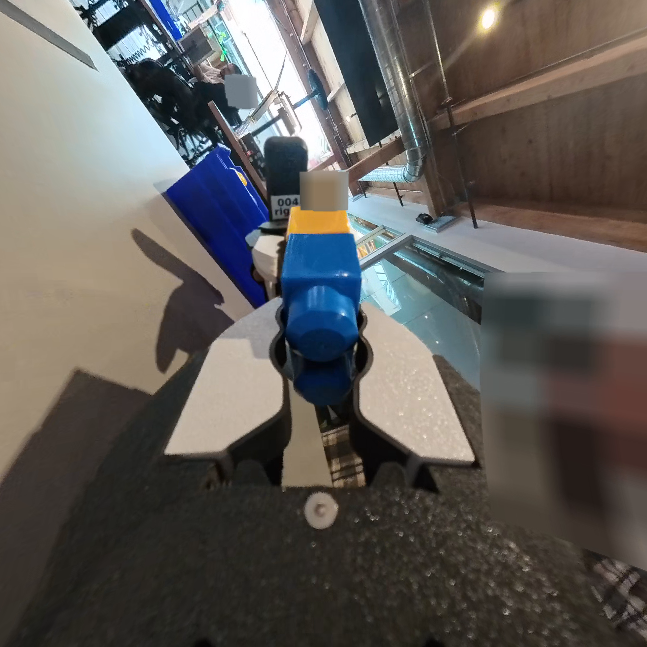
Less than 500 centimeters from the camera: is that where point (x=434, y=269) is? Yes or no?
Yes.
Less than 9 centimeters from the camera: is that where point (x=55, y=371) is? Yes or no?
No.
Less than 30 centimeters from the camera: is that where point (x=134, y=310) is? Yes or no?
Yes.
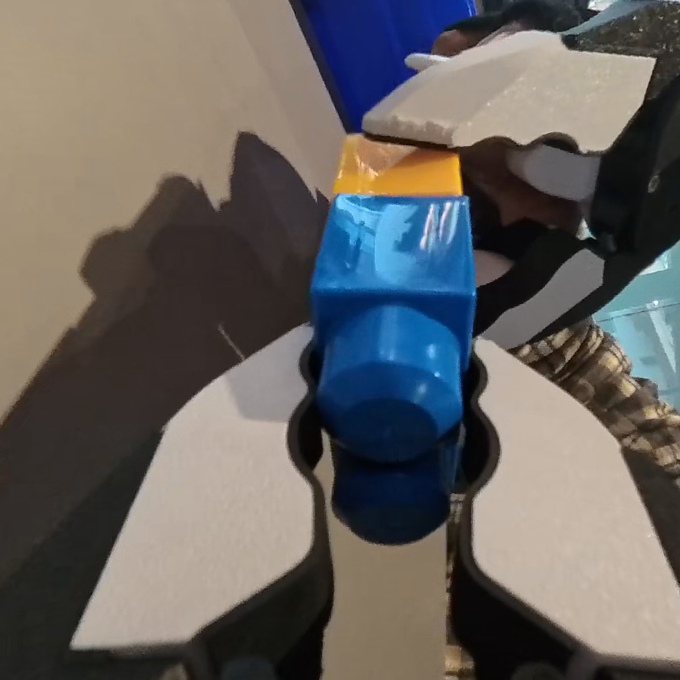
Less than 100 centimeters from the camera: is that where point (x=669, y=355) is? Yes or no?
No.
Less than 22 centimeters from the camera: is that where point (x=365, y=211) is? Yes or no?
Yes.
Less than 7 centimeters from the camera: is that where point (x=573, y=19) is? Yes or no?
No.
